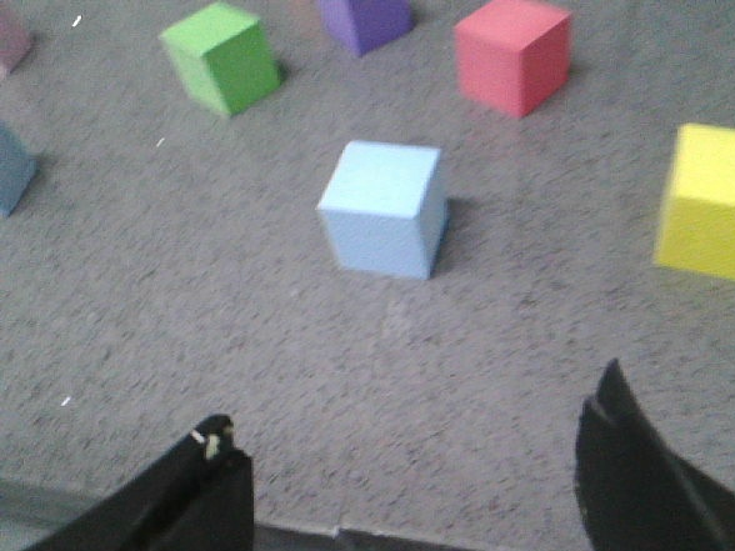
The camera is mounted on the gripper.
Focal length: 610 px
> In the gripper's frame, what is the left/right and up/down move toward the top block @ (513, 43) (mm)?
76 mm right, then 78 mm up.
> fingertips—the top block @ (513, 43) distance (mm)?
Approximately 385 mm.
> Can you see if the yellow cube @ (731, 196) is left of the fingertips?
No.
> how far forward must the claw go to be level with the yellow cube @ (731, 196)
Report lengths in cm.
Approximately 22 cm.
